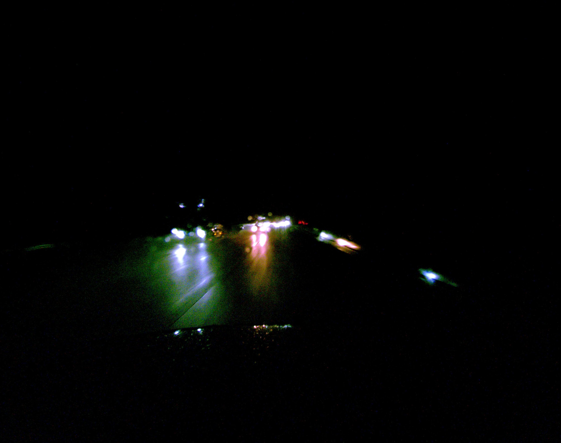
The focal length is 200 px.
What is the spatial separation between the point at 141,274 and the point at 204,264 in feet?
7.16

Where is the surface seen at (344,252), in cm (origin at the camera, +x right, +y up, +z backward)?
(304, -138, -945)

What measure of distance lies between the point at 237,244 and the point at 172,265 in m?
7.76

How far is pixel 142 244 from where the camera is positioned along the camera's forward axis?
1808cm

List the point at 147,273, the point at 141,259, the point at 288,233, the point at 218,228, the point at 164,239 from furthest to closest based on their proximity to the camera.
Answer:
the point at 288,233 → the point at 164,239 → the point at 218,228 → the point at 141,259 → the point at 147,273

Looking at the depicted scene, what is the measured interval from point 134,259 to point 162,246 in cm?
627

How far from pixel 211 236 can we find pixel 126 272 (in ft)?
36.9

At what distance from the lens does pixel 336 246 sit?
10.9 metres

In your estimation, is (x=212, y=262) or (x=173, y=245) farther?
(x=173, y=245)

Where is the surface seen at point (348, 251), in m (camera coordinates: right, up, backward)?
(3.10, -1.26, -9.10)

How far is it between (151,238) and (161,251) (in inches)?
487

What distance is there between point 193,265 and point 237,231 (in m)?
20.5

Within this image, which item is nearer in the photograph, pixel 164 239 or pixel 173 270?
pixel 173 270

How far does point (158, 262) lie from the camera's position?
8918mm

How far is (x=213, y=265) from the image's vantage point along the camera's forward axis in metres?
7.94

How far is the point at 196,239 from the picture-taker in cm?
1719

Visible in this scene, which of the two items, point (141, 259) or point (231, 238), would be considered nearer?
point (141, 259)

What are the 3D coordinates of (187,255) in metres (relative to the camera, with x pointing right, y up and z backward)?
(-5.17, -1.73, -10.84)

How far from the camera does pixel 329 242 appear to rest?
1266 centimetres

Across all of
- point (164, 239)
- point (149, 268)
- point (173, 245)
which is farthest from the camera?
point (164, 239)

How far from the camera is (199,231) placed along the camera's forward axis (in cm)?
1719

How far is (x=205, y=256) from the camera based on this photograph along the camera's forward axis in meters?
10.1

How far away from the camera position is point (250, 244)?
1547 centimetres
